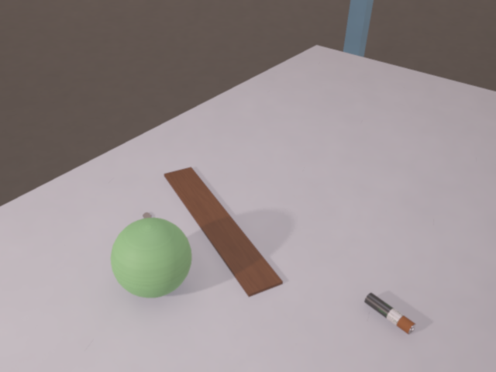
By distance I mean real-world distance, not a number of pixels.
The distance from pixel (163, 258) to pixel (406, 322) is 7.9 inches.
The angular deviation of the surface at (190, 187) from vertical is 90°.
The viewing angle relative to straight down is 55°.
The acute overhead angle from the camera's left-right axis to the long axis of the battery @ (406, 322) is 49°.
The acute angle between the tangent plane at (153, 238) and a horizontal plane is 22°.
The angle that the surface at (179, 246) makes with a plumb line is 37°.
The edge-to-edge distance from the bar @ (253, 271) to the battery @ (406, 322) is 2.8 inches.
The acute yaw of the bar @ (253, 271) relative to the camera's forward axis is 30°.
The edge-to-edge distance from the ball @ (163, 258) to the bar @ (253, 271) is 1.6 inches.
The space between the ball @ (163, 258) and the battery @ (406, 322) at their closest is 5.9 inches.
